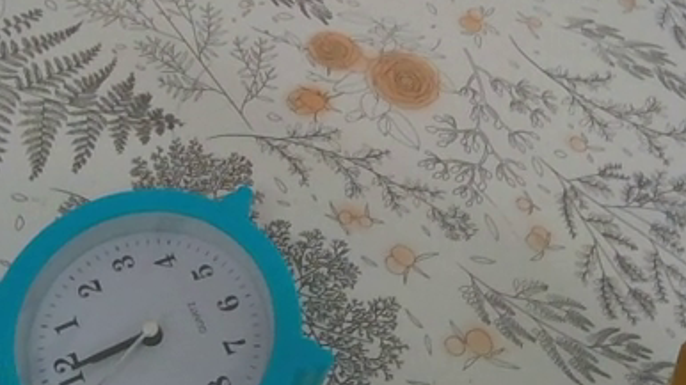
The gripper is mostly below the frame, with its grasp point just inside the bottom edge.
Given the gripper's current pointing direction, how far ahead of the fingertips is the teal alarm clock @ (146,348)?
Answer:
11.6 cm
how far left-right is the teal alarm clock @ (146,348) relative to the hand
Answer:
6.3 cm to the left
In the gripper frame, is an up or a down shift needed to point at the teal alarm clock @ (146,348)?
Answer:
down
